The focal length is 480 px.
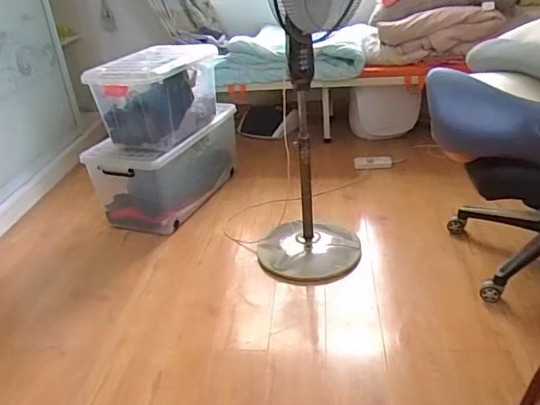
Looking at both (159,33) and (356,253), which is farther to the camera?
(159,33)

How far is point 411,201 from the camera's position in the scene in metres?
2.077

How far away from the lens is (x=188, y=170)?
6.587 feet

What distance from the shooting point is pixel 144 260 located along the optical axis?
178.2 cm

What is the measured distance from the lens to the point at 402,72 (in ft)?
7.713

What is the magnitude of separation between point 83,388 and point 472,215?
4.694ft

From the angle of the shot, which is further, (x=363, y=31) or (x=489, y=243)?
(x=363, y=31)

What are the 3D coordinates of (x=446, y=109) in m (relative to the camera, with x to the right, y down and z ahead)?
(0.485, -0.256, 1.331)

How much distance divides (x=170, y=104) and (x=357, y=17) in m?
1.133

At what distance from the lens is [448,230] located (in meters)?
1.835

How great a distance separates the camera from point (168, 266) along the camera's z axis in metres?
1.702

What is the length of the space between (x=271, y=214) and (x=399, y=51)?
0.993 m

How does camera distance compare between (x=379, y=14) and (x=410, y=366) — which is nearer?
(x=410, y=366)

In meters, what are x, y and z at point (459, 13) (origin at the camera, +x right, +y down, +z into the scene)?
(0.842, -0.838, 2.153)

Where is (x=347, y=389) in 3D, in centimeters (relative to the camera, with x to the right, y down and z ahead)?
(19.8, 47.9, 123.8)

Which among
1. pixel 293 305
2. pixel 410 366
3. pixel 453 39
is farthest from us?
pixel 453 39

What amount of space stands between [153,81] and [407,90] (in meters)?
1.335

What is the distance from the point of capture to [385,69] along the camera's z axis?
91.71 inches

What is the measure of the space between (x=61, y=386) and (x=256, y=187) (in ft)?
3.846

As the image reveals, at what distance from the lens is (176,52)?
74.45 inches

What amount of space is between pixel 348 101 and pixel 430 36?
1.896 feet

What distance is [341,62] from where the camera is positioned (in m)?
2.234

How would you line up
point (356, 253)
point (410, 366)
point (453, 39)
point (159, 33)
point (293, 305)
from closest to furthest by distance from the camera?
point (410, 366) → point (293, 305) → point (356, 253) → point (453, 39) → point (159, 33)
